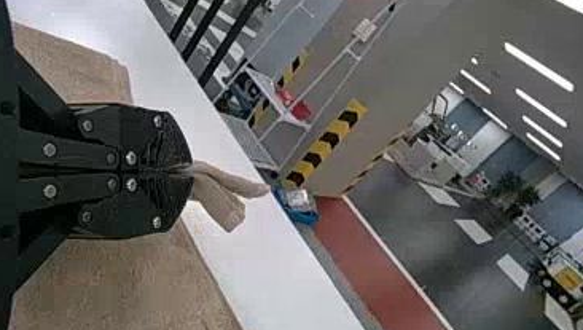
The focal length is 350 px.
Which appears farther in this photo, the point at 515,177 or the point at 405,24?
the point at 515,177

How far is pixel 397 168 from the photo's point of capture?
625.1 cm

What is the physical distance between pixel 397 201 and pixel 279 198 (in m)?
2.640

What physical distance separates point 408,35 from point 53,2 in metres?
1.943

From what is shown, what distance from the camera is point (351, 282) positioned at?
6.964 ft

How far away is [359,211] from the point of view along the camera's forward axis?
10.511 feet

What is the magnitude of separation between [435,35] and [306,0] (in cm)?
97.6

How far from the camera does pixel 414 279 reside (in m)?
2.833

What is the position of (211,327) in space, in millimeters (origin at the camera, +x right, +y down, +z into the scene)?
(-62, 126, 268)

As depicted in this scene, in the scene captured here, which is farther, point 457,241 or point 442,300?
point 457,241

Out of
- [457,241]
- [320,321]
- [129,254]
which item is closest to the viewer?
[129,254]

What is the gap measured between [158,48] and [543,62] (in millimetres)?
5986

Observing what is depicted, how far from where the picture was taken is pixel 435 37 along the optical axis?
83.01 inches

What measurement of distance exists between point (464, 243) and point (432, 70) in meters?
3.794

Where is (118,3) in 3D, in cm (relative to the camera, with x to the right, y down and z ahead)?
(-34.6, -32.4, 71.1)

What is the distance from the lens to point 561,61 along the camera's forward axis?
14.655ft

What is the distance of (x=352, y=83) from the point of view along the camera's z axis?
2.270 m

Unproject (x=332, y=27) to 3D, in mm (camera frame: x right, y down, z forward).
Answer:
(291, -971, 2446)

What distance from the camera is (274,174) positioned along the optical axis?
2.562 meters

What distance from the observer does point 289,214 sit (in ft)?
7.236

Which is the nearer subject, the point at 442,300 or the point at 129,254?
the point at 129,254

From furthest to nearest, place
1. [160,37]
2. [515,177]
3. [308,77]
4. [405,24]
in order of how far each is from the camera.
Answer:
[515,177], [308,77], [405,24], [160,37]

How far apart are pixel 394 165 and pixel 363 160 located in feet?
12.503
